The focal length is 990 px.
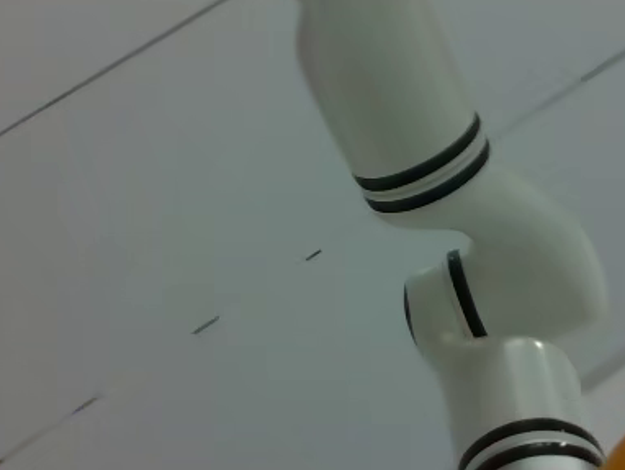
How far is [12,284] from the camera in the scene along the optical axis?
117.5 cm

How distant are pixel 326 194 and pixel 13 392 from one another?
1.418 feet

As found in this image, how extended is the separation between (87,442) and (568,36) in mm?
784

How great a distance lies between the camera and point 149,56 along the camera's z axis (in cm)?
121.6

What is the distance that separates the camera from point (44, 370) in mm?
1166

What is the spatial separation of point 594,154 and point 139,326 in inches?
24.30

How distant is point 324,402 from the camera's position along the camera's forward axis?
3.940 ft

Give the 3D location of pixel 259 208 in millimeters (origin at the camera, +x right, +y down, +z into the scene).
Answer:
(-65, -32, 1217)

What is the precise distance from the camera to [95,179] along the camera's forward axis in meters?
1.20

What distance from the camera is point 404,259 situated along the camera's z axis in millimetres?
1233

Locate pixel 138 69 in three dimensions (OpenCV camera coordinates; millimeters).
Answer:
(-205, -195, 1214)

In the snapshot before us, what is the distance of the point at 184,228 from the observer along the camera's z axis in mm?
1204

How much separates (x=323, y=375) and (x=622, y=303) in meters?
0.41

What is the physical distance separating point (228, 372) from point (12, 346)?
0.808ft

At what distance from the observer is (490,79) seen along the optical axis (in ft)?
4.18

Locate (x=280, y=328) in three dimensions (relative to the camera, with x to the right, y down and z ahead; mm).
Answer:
(-39, 114, 1204)

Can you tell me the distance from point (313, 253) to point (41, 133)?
1.129 ft

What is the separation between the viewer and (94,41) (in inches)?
47.89
